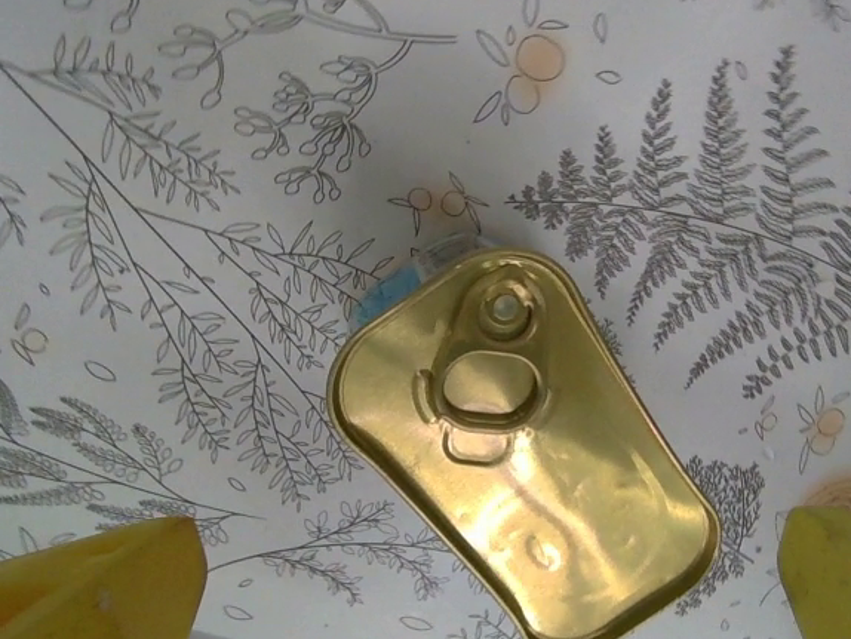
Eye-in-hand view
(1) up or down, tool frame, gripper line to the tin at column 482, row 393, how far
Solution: up: 0.9 centimeters
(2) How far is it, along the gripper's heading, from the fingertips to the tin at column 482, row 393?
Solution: about 3.1 centimeters
